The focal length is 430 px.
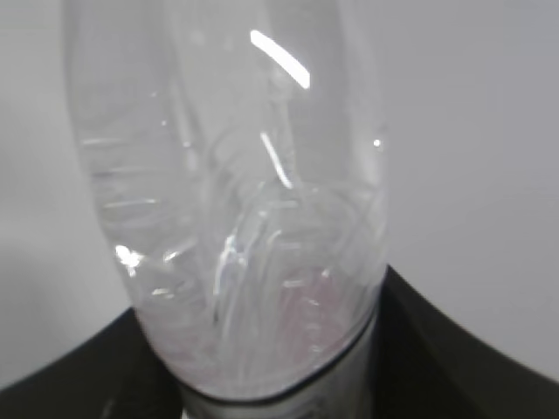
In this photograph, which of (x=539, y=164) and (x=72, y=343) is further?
(x=539, y=164)

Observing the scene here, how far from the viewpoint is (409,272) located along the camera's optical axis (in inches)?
12.62

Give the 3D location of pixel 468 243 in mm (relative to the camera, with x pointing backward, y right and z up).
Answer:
(-317, 137, -37)

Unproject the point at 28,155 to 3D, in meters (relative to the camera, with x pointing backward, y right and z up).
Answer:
(-0.241, -0.141, 0.021)

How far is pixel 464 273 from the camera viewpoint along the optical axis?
12.36 inches

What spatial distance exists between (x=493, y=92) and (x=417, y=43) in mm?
73

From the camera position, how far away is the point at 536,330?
29.9 cm

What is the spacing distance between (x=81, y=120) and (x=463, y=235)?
27.8cm

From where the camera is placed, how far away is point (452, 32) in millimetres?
350

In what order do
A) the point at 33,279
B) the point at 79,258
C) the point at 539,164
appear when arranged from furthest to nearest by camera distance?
the point at 539,164 > the point at 79,258 > the point at 33,279

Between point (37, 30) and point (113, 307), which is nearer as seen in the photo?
point (37, 30)

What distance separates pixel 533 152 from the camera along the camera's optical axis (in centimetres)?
31.9

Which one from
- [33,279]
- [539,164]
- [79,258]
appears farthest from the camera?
[539,164]

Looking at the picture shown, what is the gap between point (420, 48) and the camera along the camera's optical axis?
0.353 m

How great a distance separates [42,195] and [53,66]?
0.259 ft

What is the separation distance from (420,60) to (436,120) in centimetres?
5.2

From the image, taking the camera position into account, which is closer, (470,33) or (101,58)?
(101,58)

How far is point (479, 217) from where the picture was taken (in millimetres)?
318

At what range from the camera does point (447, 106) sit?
338 millimetres

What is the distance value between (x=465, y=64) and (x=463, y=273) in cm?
16.4

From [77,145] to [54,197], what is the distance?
0.039 metres

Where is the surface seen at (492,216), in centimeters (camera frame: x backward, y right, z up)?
(-31.6, 15.4, -1.6)

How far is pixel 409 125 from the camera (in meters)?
0.341
